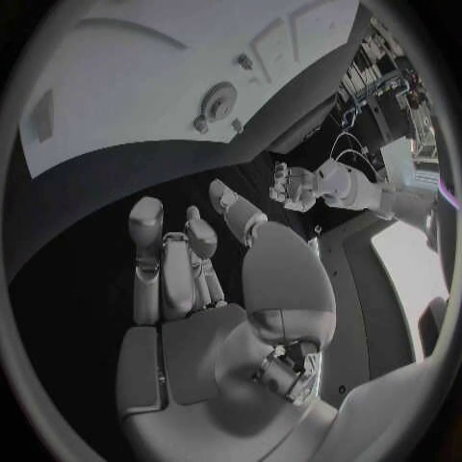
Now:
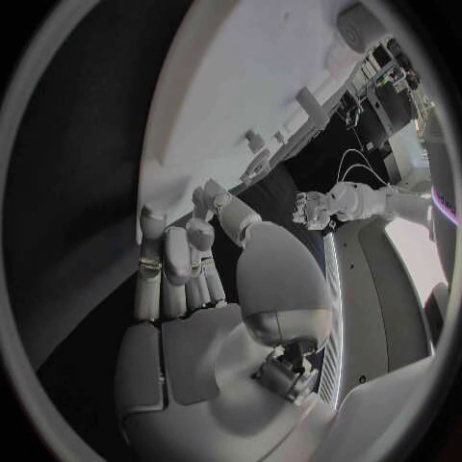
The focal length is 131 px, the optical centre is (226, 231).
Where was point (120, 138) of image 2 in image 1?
moved
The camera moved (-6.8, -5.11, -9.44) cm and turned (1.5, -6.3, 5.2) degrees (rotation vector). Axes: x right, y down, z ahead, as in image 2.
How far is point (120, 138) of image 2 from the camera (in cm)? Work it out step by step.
Match in image 1: it moved, so can't triangulate
Depth ≈ 4.5 cm
